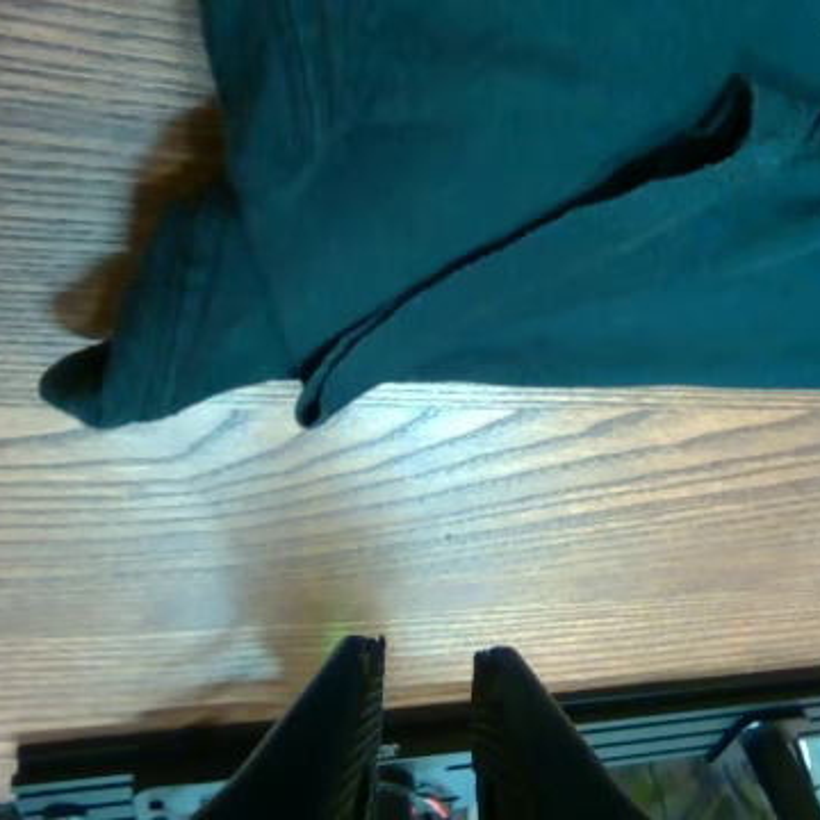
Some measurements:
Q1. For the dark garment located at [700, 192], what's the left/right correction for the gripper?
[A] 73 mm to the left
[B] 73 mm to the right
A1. [B]

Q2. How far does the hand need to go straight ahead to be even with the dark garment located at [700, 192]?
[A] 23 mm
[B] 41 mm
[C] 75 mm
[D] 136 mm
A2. [D]

